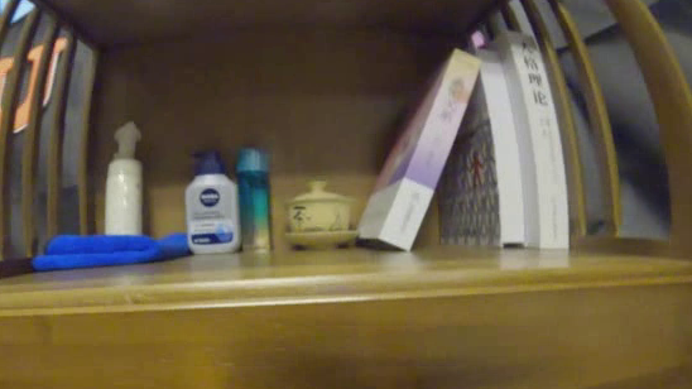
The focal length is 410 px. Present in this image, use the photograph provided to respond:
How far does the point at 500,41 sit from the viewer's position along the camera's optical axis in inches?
15.74

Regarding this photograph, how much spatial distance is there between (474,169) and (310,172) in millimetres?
206

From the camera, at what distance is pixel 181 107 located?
0.519m

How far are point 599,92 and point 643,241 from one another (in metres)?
0.156

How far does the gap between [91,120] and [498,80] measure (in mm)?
504

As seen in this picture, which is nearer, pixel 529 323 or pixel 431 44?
pixel 529 323

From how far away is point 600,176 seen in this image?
311 millimetres

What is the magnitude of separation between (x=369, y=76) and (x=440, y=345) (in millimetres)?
496

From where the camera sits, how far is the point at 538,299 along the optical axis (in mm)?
149

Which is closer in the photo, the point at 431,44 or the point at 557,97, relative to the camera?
the point at 557,97

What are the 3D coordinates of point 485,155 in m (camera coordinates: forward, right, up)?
(0.394, 0.139, 0.051)

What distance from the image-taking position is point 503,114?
382 mm

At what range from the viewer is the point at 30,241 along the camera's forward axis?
1.059 ft

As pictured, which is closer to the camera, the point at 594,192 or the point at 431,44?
the point at 594,192

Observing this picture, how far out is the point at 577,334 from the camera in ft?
0.490

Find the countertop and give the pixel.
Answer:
(296,277)

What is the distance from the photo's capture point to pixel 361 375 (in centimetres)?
13.4

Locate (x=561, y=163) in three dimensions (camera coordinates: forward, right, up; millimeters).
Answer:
(359, 208, 49)
